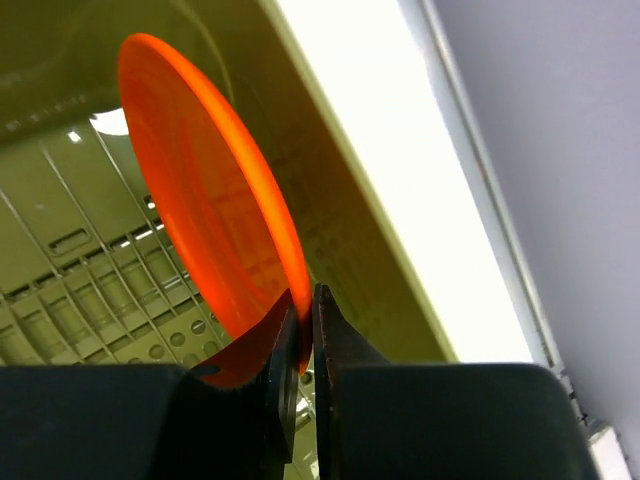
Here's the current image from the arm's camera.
From the camera's point of view, which is nearer: the surface at (x=395, y=179) or the surface at (x=203, y=130)? Tell me briefly.

Looks like the surface at (x=203, y=130).

What's the camera depth reading for the orange-red plate at (x=211, y=200)? Measure in meters. Tell me briefly.

The orange-red plate at (x=211, y=200) sits about 0.194 metres away.

From the camera's point of view, is the surface at (x=403, y=178) or the surface at (x=288, y=92) farther away? Tell me briefly.

The surface at (x=403, y=178) lies farther out.

